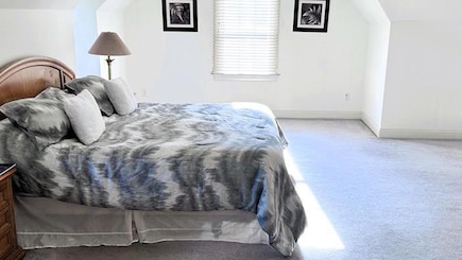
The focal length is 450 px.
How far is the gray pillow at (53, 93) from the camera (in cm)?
328.7
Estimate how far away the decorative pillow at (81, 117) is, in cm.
301.8
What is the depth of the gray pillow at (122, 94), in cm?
388.5
